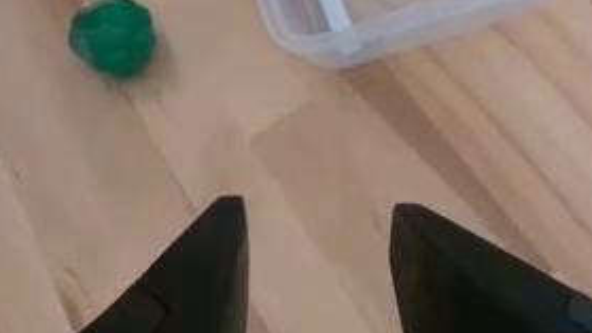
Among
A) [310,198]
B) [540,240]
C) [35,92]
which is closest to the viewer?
[540,240]

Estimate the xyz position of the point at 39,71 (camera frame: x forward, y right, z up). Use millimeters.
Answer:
(451, -173, 64)

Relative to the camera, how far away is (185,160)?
41.1cm

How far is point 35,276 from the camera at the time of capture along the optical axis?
40.3 cm

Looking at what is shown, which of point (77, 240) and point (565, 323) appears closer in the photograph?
point (565, 323)

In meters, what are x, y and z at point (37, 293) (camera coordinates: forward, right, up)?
(0.400, -0.151, -0.074)

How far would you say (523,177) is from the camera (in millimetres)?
375

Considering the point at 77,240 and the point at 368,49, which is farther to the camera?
the point at 77,240

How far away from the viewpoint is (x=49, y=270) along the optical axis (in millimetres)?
403

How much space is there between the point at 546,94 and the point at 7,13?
0.359 meters

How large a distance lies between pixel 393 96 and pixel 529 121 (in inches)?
2.94

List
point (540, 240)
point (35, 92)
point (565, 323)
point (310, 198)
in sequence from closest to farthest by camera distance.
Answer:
point (565, 323), point (540, 240), point (310, 198), point (35, 92)

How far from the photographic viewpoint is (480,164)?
38.1cm

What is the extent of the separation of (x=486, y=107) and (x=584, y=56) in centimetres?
6.1

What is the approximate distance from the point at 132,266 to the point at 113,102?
107mm

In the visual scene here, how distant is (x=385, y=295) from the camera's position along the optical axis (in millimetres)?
367

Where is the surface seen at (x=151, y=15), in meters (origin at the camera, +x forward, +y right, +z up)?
(0.450, -0.096, 0.100)

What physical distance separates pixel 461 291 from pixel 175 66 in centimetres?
36.8

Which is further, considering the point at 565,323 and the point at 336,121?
the point at 336,121

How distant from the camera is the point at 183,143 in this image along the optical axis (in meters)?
0.415

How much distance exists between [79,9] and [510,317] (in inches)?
15.66

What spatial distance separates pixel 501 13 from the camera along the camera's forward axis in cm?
40.5

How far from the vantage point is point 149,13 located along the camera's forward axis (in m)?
0.421
